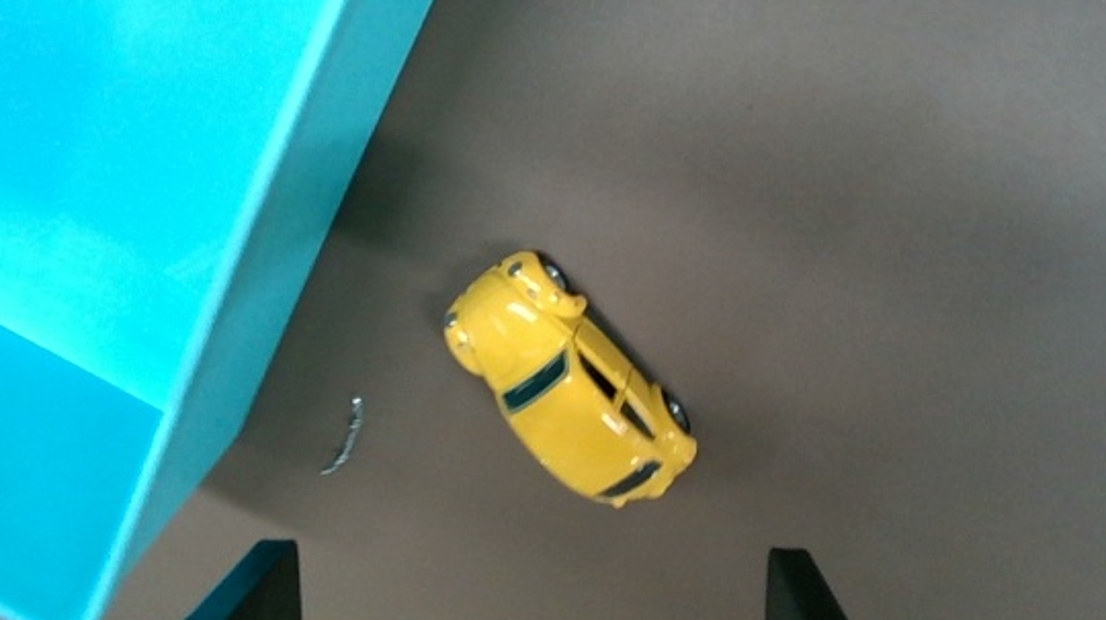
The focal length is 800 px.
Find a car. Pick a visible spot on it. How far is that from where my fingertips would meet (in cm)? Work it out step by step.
Where the fingertips would meet: at (534, 591), depth ≈ 16.4 cm
Car: at (572, 404), depth ≈ 27.1 cm
Ahead = object depth − fingertip depth = 27.1 − 16.4 = 10.7 cm
Right of the fingertips ≈ 0.6 cm
Down from the fingertips ≈ -2.4 cm
Total distance = √(ahead² + right² + down²) = √(10.7² + 0.6² + (-2.4)²) = 11.0 cm
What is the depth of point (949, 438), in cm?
29.7
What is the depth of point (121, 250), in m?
0.307
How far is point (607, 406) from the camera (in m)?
0.272
